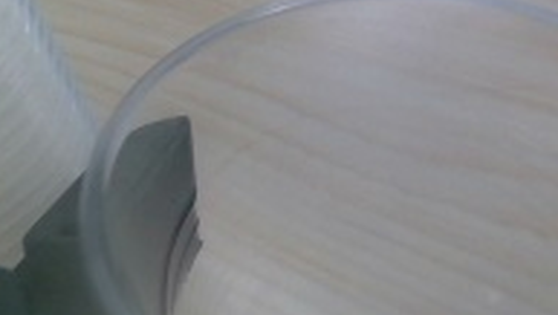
estimated depth of the spot at pixel (41, 186) (centimetres): 14.2
true distance the spot at pixel (305, 244) to the spot at pixel (547, 299) (centimetres): 6.1
the spot at pixel (348, 223) → the spot at pixel (290, 255) length (centimetres): 1.7
depth of the spot at pixel (305, 244) (centimetres): 16.6
depth to the spot at pixel (547, 299) (centimetres): 14.2
